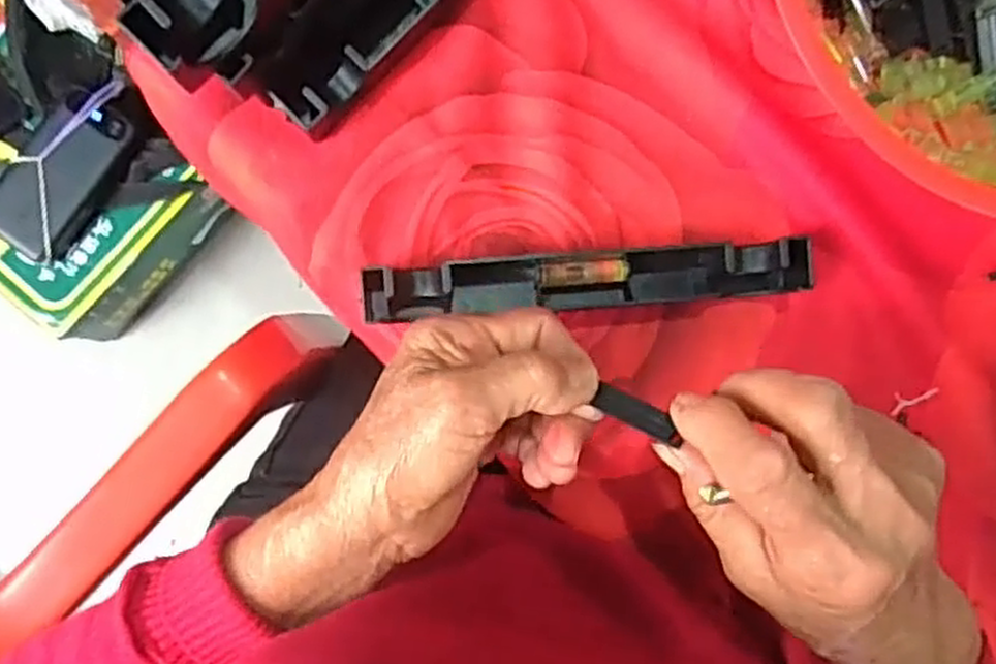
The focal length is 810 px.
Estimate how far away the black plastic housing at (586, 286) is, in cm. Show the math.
Edge pixels: (361, 295), (810, 266)
Real size ≈ 20.0 cm
Apparent size = √((810 − 361)² + (295 − 266)²) = 450 px
Depth = focal length × real size ÷ apparent size = 810 × 20.0 ÷ 450 = 36.0 cm
